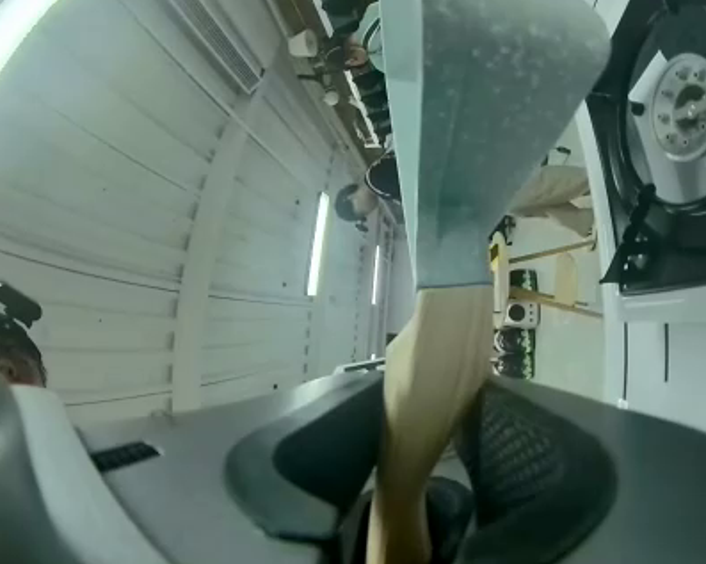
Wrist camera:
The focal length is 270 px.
[INFO] lens-to-spot at pixel (626, 159) distance: 0.4 ft.
[INFO] the spot at pixel (324, 344) or the handle at (424, 413) farther away: The spot at pixel (324, 344).
[INFO] the spot at pixel (336, 29) observed depth: 4.4 ft.
[INFO] the handle at (424, 413) to the pan at (475, 93) dist: 0.3 ft.
